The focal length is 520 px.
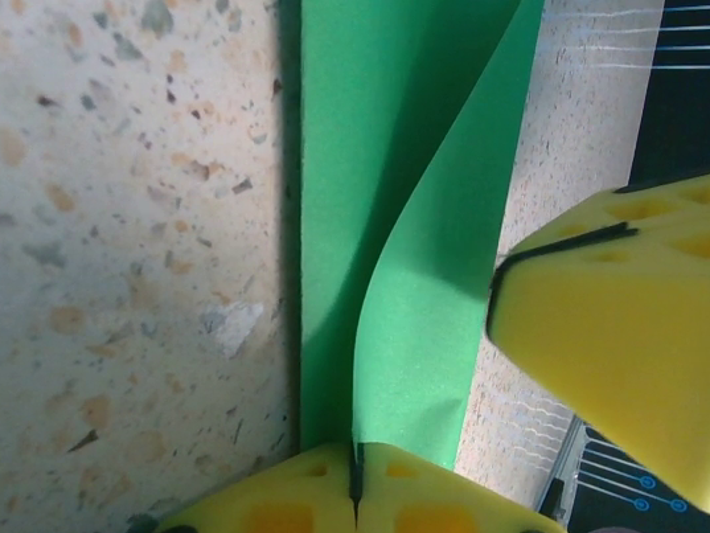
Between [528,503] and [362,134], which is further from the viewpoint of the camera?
[528,503]

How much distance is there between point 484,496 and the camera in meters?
0.069

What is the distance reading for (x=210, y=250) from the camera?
0.064 meters

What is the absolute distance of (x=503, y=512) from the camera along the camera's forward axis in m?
0.065

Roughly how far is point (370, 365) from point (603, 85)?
26.1cm

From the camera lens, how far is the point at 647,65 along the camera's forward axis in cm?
46.1

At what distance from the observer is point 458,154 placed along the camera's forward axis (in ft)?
0.338

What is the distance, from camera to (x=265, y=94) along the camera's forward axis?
6.7 centimetres

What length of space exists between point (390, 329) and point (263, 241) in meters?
0.037

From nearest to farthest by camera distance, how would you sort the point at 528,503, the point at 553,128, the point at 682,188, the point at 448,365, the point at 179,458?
the point at 179,458 → the point at 682,188 → the point at 448,365 → the point at 553,128 → the point at 528,503

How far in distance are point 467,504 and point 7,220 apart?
0.062 m

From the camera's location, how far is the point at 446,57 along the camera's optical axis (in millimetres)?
97

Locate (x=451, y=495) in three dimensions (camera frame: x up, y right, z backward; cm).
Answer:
(-3.1, 1.3, -6.9)

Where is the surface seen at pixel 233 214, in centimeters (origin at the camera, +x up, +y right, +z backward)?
(0.7, -1.6, -6.6)

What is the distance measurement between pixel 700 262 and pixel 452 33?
0.059 meters

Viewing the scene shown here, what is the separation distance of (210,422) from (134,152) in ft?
0.122

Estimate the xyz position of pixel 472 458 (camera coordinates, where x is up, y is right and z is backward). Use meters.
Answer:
(-0.075, 0.046, -0.199)

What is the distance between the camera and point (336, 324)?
0.086 meters

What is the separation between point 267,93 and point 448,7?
47 mm

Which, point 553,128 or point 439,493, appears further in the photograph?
point 553,128

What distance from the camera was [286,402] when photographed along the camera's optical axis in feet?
0.275

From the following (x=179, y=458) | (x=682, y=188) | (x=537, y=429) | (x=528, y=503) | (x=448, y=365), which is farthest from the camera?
(x=528, y=503)
